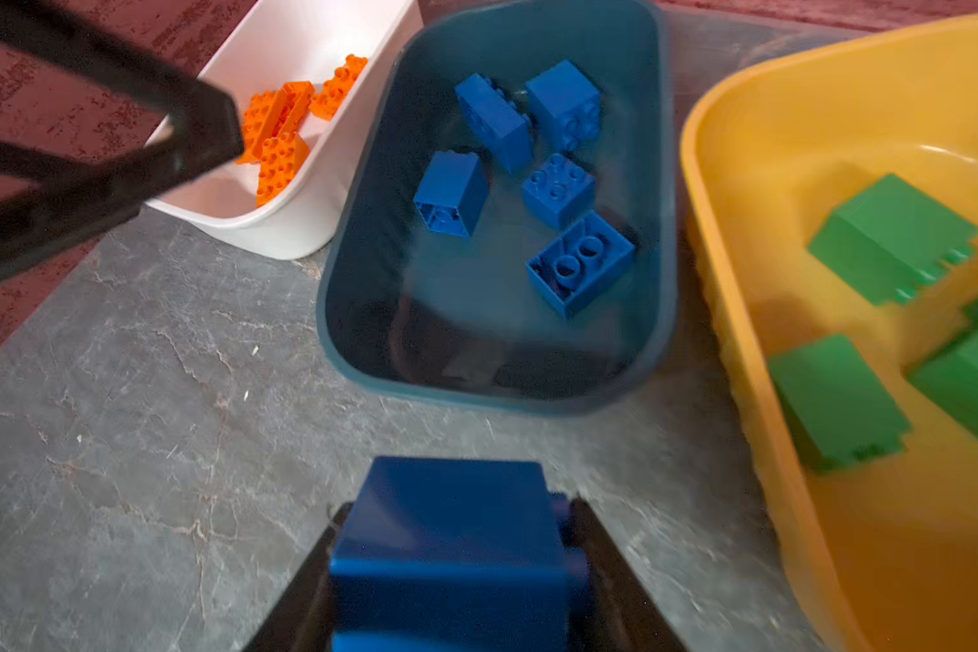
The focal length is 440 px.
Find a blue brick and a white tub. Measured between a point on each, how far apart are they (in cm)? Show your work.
Blue brick: pixel (579, 265), depth ~ 23.3 cm
White tub: pixel (338, 9), depth ~ 40.1 cm
Gap in the image plane ~ 28.4 cm
Depth gap = 40.1 - 23.3 = 16.8 cm
Distance = sqrt(gap in the image plane**2 + depth gap**2) = sqrt(28.4**2 + 16.8**2) = 33.0 cm
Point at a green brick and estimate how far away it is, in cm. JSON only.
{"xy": [893, 238], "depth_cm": 18.5}
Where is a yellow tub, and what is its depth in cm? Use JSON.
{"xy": [931, 544], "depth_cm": 16.5}
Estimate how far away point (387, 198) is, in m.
0.272
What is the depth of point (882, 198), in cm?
19.3
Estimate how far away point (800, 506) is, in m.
0.131
